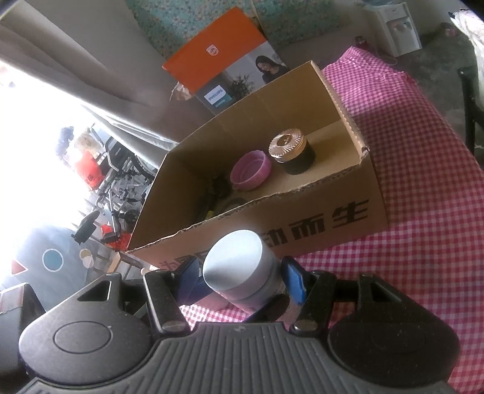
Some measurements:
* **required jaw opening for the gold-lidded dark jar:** 0.062 meters
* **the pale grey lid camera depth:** 0.122 meters
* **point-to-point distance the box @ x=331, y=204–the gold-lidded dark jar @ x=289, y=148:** 0.136 meters
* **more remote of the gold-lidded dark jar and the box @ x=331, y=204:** the gold-lidded dark jar
